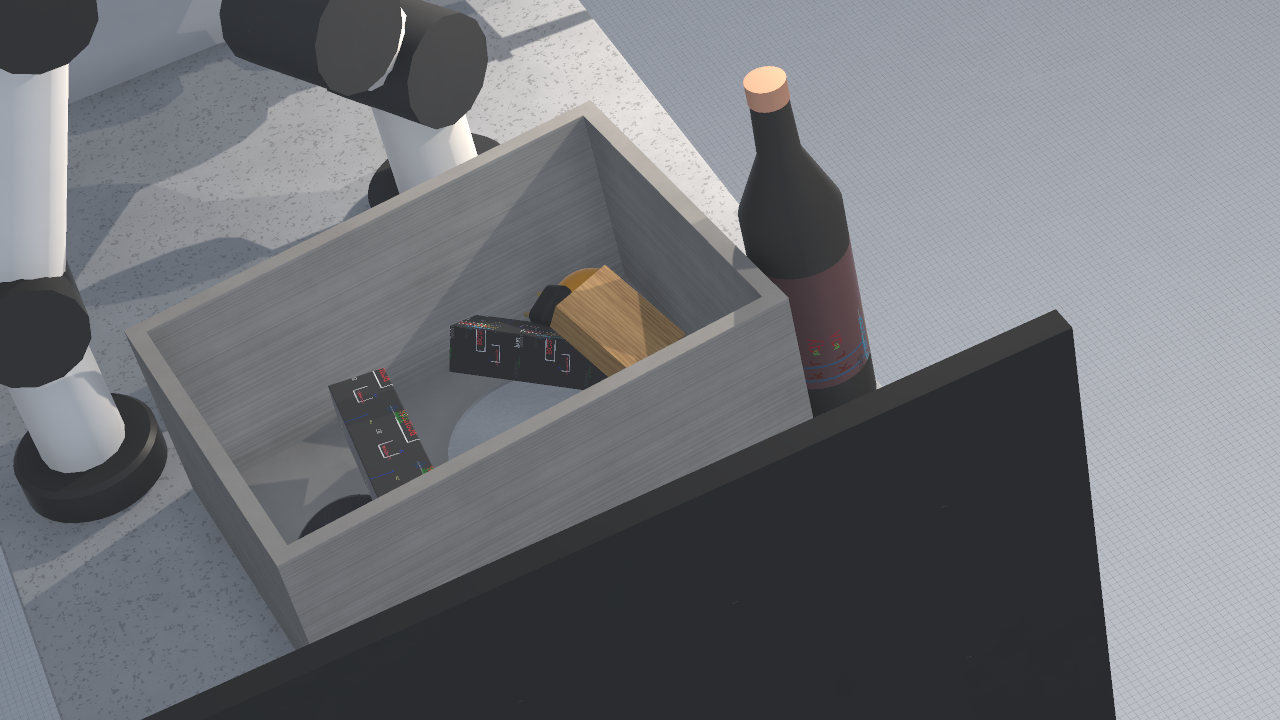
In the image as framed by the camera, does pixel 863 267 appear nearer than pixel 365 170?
No

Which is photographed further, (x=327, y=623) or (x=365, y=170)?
(x=365, y=170)

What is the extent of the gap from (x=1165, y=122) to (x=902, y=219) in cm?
38.0

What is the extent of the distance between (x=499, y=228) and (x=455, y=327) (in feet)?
0.311

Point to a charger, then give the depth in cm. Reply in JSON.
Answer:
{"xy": [547, 304], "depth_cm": 203.2}

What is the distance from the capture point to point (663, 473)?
1.902m

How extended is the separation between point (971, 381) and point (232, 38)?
75.5cm

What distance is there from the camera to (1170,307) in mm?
3304

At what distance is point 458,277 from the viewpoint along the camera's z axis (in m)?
2.093

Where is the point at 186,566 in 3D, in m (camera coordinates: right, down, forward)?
(-0.345, 0.157, 2.032)

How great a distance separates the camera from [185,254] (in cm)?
231.4

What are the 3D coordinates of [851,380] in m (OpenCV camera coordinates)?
(0.157, 0.015, 1.987)

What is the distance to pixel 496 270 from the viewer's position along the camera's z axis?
210.8 centimetres

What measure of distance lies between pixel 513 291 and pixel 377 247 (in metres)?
0.138

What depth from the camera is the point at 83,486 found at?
6.785 feet

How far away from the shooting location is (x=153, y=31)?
98.67 inches

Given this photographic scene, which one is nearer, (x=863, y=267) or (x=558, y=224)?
(x=558, y=224)

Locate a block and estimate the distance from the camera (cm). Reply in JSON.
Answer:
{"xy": [612, 323], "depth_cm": 194.5}

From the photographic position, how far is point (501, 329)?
2034 millimetres
